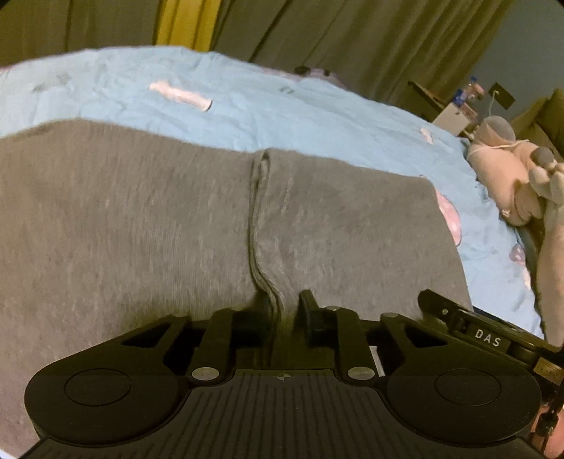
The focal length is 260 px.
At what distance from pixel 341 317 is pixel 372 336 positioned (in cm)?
1.5

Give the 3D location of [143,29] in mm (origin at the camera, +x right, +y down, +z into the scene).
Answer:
(-510, -734, 630)

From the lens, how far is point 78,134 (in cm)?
14.6

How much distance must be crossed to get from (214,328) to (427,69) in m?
1.559

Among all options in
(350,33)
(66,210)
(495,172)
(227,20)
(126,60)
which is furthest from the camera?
(350,33)

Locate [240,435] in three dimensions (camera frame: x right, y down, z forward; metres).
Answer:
(-0.009, 0.040, 0.041)

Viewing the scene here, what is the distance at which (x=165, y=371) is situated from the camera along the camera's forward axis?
0.058 meters

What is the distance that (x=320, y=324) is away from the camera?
10.2 cm

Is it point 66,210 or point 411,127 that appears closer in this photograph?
point 66,210

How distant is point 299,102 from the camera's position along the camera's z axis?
14.40 inches

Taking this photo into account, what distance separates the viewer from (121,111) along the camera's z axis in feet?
0.707

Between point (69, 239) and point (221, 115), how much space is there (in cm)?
20.5

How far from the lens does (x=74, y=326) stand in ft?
0.354

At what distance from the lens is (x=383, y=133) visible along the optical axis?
426mm

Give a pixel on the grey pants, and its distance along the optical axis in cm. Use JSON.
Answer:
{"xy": [140, 219], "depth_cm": 15.3}

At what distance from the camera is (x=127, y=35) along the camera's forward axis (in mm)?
624

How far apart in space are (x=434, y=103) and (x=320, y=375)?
136.3 cm

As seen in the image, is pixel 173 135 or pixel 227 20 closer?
pixel 173 135
